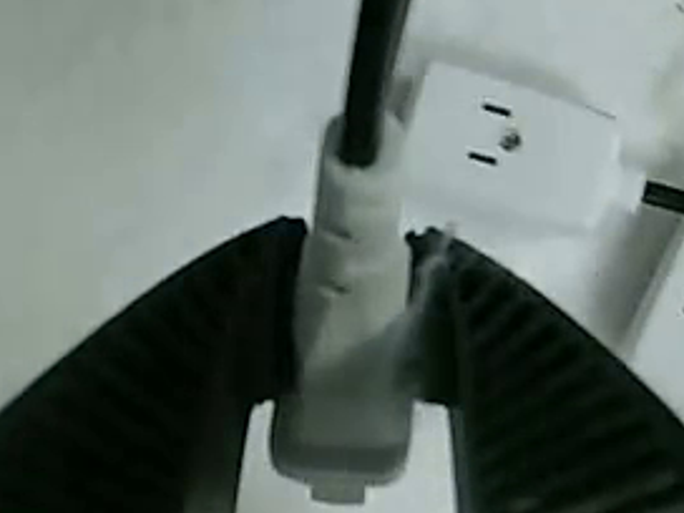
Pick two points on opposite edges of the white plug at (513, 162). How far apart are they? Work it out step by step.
Physical span ~ 3.3 cm
Opposite edges: (499, 220), (532, 88)
Span in pixels = sqrt((532 - 499)**2 + (220 - 88)**2) = 136 px
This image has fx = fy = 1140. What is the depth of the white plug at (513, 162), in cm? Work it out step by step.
Distance from the camera = focal length * physical span / span in pixels = 1140 * 3.3 / 136 = 27.7 cm
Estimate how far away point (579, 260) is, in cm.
27.5
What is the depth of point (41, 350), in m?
0.256
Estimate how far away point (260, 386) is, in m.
0.119
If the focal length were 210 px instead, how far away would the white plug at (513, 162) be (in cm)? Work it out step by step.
Distance from the camera = focal length * physical span / span in pixels = 210 * 3.3 / 136 = 5.1 cm
